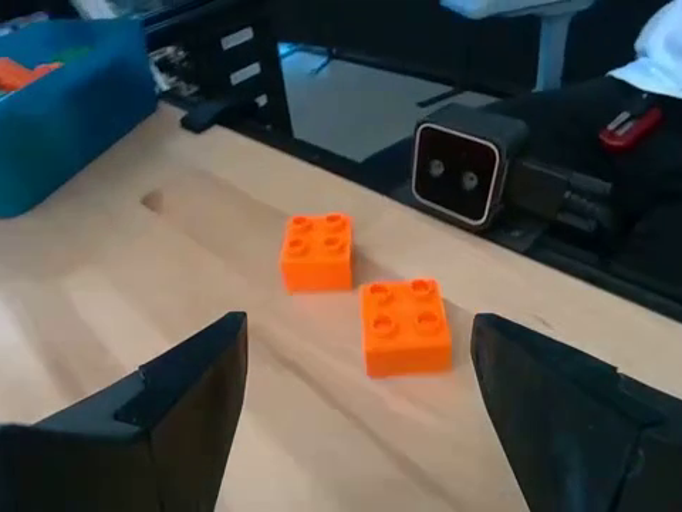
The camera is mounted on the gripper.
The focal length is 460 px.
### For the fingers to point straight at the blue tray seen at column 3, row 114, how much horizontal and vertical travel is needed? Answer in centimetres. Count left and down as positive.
(19.7, -4.5)

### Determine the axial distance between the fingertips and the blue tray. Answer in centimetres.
18.5

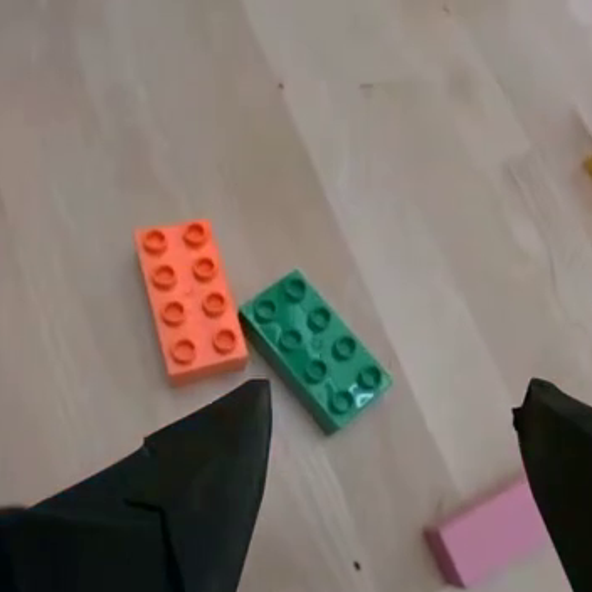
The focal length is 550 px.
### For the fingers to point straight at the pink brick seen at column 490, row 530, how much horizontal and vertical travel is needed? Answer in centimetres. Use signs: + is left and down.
(-4.7, 10.6)

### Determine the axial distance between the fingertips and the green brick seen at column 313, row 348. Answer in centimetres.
10.7

